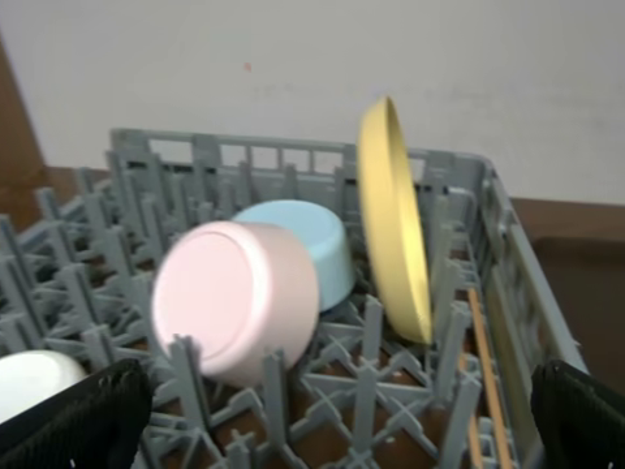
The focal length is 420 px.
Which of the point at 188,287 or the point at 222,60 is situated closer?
the point at 188,287

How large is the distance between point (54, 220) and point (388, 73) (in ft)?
1.411

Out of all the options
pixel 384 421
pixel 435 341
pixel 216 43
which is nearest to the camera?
pixel 384 421

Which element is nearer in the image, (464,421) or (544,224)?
(464,421)

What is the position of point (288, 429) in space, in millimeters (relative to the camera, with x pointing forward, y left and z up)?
(271, 15, -125)

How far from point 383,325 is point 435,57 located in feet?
1.203

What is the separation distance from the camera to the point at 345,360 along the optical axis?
1.083ft

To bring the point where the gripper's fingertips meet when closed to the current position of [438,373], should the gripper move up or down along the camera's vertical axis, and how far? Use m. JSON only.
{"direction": "down", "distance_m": 0.063}

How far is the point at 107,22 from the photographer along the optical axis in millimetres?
592

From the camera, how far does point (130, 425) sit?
0.092 m

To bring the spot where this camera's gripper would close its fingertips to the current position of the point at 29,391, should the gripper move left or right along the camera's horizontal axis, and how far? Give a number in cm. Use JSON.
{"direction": "left", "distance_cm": 13.2}

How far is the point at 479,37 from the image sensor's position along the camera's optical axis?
0.514 meters

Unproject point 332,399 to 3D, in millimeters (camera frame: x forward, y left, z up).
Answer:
(292, -14, -114)

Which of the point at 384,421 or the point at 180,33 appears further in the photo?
the point at 180,33

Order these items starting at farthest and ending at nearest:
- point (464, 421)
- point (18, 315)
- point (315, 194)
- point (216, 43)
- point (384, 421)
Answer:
point (216, 43), point (315, 194), point (384, 421), point (18, 315), point (464, 421)

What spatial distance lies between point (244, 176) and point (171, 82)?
0.677 ft

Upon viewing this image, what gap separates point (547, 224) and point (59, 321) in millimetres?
558

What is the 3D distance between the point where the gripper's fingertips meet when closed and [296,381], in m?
0.234

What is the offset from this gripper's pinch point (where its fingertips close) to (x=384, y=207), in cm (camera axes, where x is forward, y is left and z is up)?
(14.2, -3.6, 4.9)

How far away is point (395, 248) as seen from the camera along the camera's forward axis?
240 millimetres

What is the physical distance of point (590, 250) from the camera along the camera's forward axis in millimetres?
476

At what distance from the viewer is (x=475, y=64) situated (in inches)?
20.89

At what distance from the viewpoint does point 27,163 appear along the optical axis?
70.5cm

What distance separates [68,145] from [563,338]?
74.2cm

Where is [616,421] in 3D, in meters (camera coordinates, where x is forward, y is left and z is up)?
(0.064, -0.049, -0.030)

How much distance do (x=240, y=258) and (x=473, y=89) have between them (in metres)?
0.430

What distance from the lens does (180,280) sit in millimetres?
289
